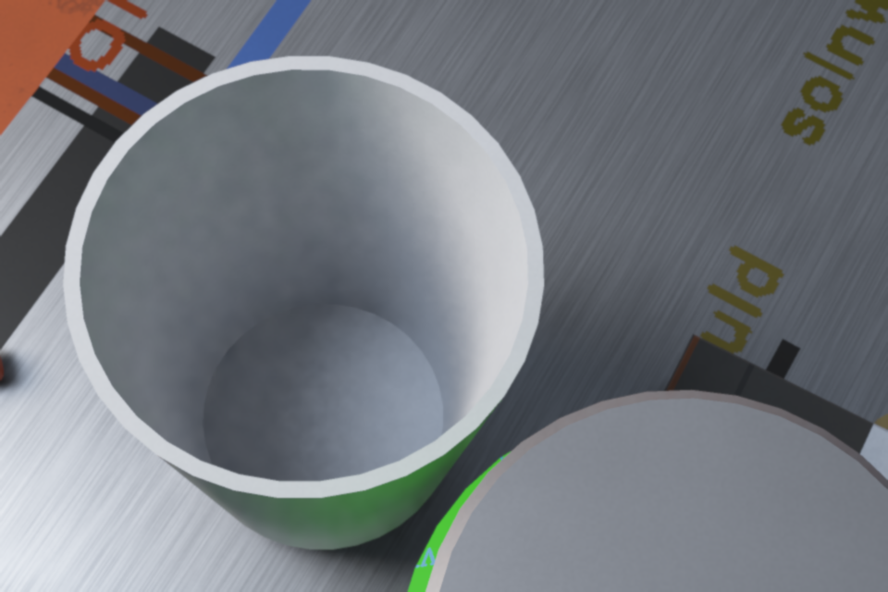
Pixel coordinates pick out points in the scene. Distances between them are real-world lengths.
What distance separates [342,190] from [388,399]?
60 millimetres

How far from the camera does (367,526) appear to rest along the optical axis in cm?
36.8

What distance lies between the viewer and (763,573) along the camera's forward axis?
25.1 centimetres

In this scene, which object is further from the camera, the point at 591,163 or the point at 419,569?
the point at 591,163

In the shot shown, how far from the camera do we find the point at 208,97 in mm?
336

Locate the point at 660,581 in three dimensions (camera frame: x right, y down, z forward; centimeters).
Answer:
(3.2, 4.2, 25.0)

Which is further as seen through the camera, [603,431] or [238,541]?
[238,541]

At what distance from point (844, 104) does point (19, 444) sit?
0.746ft

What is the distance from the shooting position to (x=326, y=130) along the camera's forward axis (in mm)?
355

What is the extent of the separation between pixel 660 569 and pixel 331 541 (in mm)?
143

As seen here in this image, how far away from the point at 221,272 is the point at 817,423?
13.9 centimetres

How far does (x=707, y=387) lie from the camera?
38.4 cm

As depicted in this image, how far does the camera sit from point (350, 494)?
30.8 cm

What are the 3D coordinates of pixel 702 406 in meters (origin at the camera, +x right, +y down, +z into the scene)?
(0.039, 0.017, 0.260)

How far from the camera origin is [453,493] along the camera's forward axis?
0.405m

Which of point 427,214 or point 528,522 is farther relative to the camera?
point 427,214

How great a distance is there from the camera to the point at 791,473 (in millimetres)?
256
